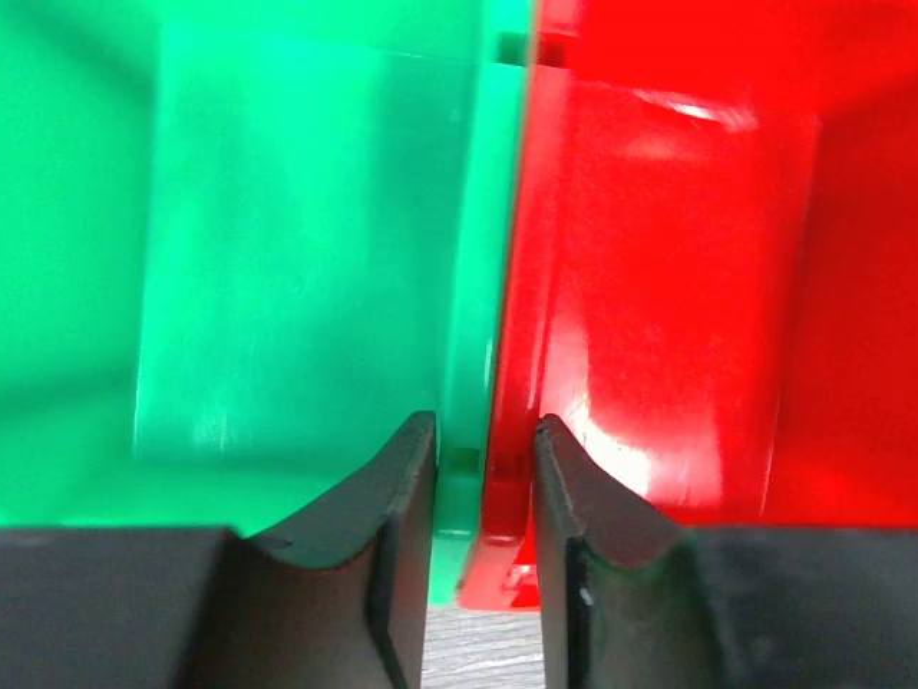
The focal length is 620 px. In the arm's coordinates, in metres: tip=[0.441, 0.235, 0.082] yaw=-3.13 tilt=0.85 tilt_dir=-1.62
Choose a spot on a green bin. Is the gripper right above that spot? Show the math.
Green bin: at (283, 244)
Going straight down, the gripper lands at: (481, 427)
Gap right in the image ~ -0.061 m
Gap up in the image ~ 0.051 m
Image right, in the arm's axes = (cos(yaw), sin(yaw)) = (cos(-3.13), sin(-3.13)) = (-1.000, -0.012)
Image up, in the arm's axes = (-sin(yaw), cos(yaw)) = (0.012, -1.000)
Move = gap right * image right + gap up * image up = -0.061 * (-1.000, -0.012) + 0.051 * (0.012, -1.000) = (0.062, -0.050) m
Target = tip + move = (0.441, 0.235) + (0.062, -0.050) = (0.503, 0.185) m
Length of the move = sqrt(0.062**2 + (-0.050)**2) = 0.080 m
Lined up (within 0.02 m)? 0.080 >= 0.02, so no
